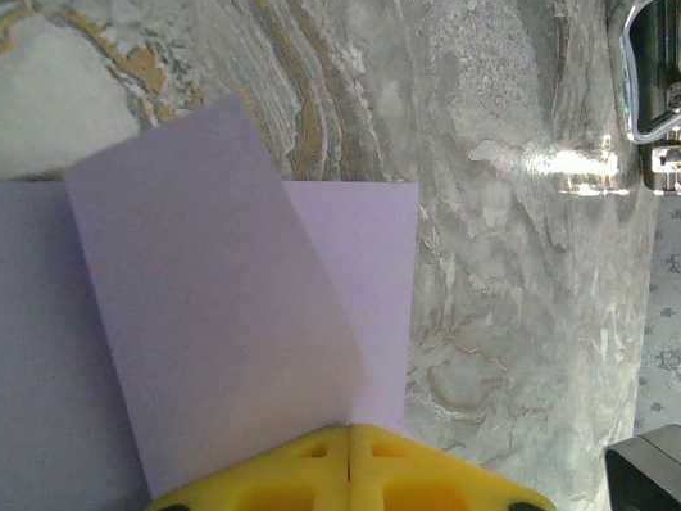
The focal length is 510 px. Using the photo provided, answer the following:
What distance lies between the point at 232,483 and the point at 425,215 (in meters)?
0.078

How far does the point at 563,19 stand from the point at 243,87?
177 mm

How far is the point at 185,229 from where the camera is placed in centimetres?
6.8

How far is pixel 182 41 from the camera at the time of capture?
67 mm

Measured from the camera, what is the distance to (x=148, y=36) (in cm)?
6.3

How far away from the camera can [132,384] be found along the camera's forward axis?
6.4 cm

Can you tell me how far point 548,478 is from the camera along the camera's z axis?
253mm

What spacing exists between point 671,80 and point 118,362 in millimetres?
354

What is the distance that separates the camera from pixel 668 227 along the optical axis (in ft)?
1.946

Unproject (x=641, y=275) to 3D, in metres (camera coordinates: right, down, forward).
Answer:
(0.280, 0.019, 0.465)

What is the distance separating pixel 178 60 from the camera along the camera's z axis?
6.7cm

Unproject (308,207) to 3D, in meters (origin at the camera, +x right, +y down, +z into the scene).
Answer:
(-0.006, -0.008, 0.088)

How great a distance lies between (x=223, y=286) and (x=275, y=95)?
3.2cm

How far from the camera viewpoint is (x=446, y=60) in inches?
4.98

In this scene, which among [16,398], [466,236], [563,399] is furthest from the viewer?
[563,399]

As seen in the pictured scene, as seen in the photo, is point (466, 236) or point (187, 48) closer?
point (187, 48)

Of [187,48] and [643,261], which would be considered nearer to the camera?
[187,48]

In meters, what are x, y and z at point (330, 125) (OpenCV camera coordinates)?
(-0.002, -0.024, 0.093)

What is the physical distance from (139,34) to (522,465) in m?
0.218

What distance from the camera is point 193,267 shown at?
2.72 inches

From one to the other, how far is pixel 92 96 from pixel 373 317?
0.069m

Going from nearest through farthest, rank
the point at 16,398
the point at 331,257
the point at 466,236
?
the point at 16,398 < the point at 331,257 < the point at 466,236

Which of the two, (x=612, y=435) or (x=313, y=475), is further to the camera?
(x=612, y=435)
